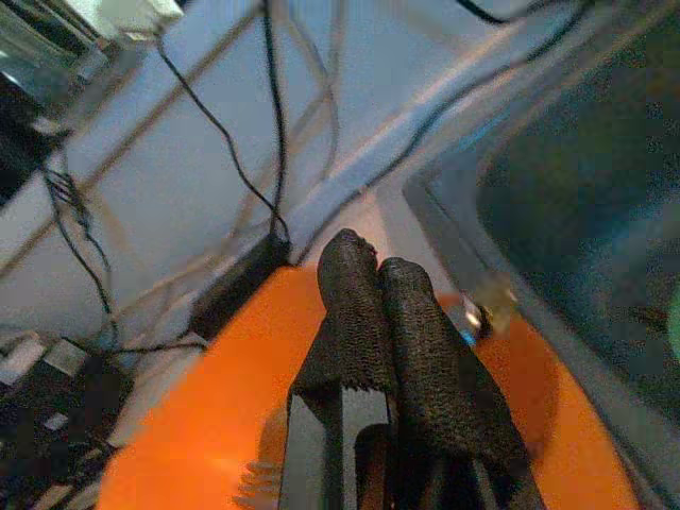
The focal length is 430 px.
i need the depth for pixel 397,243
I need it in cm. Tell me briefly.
The camera sees pixel 397,243 at a depth of 35.5 cm.

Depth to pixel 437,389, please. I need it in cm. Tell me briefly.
Pixel 437,389 is at a depth of 6.1 cm.

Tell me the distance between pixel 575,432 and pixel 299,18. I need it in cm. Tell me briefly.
The estimated distance from pixel 299,18 to pixel 575,432 is 38.0 cm.

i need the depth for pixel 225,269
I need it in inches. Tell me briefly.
The z-distance from the camera to pixel 225,269 is 19.7 in.

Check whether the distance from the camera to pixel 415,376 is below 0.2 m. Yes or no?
Yes.

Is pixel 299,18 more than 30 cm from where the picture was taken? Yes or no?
Yes.

